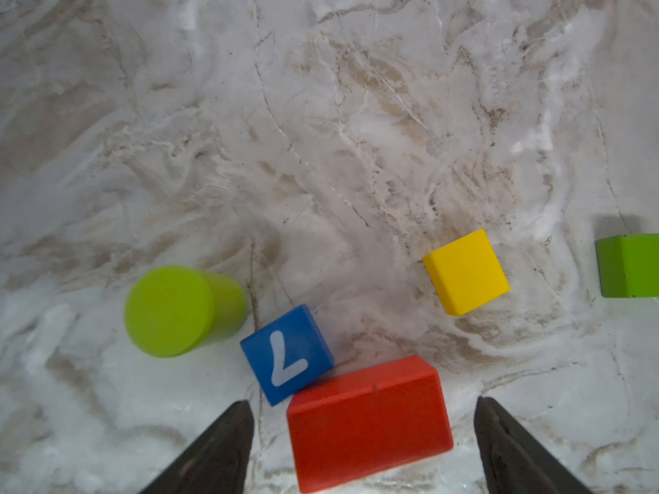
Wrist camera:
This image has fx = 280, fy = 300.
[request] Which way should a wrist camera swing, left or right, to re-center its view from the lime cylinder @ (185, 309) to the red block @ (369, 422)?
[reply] Right
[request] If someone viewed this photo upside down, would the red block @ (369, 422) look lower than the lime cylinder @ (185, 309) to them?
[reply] No
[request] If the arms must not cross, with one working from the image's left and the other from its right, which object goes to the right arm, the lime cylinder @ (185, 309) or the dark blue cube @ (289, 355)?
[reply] The dark blue cube
